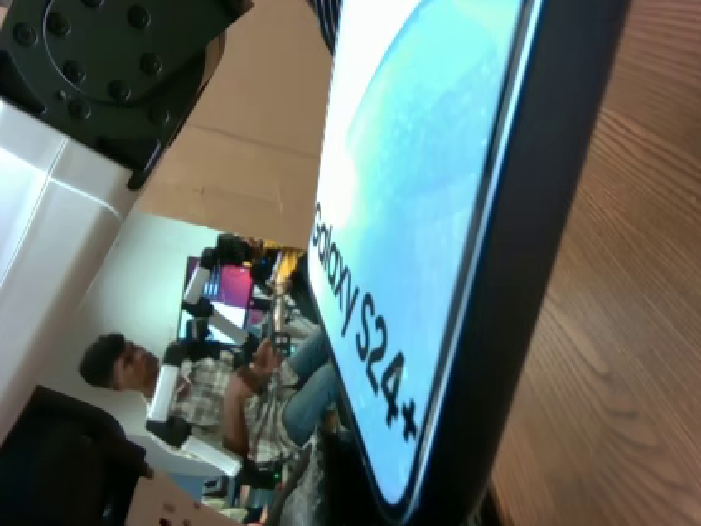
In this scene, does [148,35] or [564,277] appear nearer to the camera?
[148,35]

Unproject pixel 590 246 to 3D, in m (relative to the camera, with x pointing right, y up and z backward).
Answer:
(0.205, 0.014, -0.449)

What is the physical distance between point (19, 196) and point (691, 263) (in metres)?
0.377

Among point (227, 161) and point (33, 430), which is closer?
point (33, 430)

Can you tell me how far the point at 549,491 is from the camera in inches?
17.09

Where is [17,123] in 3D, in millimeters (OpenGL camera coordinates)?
(-115, 48, -190)

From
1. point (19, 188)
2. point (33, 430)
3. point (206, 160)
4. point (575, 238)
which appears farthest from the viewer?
point (206, 160)

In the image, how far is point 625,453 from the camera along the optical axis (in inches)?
14.32

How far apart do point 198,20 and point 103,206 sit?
0.077 metres

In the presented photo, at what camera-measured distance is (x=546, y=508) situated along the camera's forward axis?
43.4 cm

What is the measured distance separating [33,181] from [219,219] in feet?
2.747

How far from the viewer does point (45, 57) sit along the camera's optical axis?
0.179 metres

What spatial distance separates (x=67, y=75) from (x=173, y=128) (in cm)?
3.6

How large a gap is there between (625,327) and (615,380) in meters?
0.040

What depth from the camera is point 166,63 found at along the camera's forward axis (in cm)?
18.1

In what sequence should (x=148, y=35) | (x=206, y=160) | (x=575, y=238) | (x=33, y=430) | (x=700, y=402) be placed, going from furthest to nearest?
(x=206, y=160), (x=575, y=238), (x=700, y=402), (x=33, y=430), (x=148, y=35)

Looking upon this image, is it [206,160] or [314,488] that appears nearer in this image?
[314,488]

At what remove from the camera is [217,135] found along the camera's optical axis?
931 millimetres

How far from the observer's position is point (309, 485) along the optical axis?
0.074 metres

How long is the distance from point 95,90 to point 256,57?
73.5 centimetres

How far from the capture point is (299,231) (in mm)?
1033

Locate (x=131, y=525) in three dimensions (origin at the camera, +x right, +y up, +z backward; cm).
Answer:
(-12.3, -14.7, -30.4)

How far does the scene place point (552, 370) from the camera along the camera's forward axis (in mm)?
464
